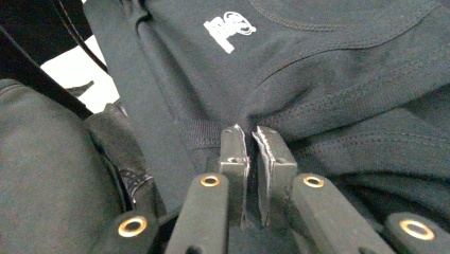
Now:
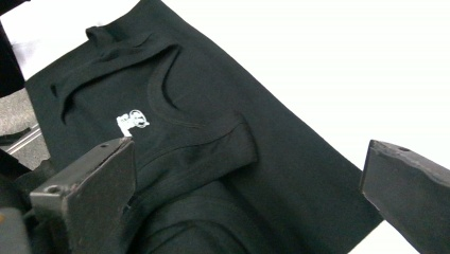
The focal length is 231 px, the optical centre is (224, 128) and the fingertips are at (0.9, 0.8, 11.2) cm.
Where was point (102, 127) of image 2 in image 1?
[189, 40]
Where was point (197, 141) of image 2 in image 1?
[357, 42]
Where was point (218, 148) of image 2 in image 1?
[392, 55]
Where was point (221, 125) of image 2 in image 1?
[394, 15]
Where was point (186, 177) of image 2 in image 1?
[345, 100]
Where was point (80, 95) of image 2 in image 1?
[153, 1]
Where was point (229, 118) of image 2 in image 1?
[409, 2]
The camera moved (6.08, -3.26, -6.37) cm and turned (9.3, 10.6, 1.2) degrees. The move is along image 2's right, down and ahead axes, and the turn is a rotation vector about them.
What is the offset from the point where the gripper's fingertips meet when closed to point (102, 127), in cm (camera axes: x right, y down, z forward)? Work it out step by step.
Match in image 1: (189, 40)
Lens distortion: small
With the camera's turn undone = (189, 40) rotated by (-9.3, -10.6, -1.2) degrees = (145, 79)
Shift in y = 79 - 127 = -48 px
Pixels from centre = 79 - 128 = -49 px
Depth = (focal length · move down - pixels from centre · move ahead) / shift = (231 · (-3.26) - (-49) · (-6.37)) / (-48) = (-753.06 - 312.13) / (-48) = -1065.19 / (-48) = 22.2 cm
Right of the camera = (x - centre x) · depth / focal length = (102 - 224) · 22.2 / 231 = -11.7 cm
Down from the camera = (y - centre y) · depth / focal length = (127 - 128) · 22.2 / 231 = -0.1 cm
Offset = (right, down, depth) - fingertips = (-11.7, -0.1, 22.2) - (0.9, 0.8, 11.2) = (-12.6, -0.9, 11.0) cm
If I closed now, would that point be between the fingertips? no
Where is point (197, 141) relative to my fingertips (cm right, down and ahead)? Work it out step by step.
Match in image 1: (357, 42)
Lens distortion: small
With the camera's turn undone = (357, 42) rotated by (-9.3, -10.6, -1.2) degrees = (300, 86)
Shift in x = 300 - 197 = 103 px
Pixels from centre = 300 - 224 = 76 px
Depth = (focal length · move right - pixels from centre · move ahead) / shift = (231 · 6.08 - 76 · (-6.37)) / 103 = (1404.48 - (-484.12)) / 103 = 1888.6 / 103 = 18.3 cm
Right of the camera = (x - centre x) · depth / focal length = (197 - 224) · 18.3 / 231 = -2.1 cm
Down from the camera = (y - centre y) · depth / focal length = (141 - 128) · 18.3 / 231 = 1.0 cm
Offset = (right, down, depth) - fingertips = (-2.1, 1.0, 18.3) - (0.9, 0.8, 11.2) = (-3.0, 0.2, 7.1) cm
If I closed now, would that point be between the fingertips? no
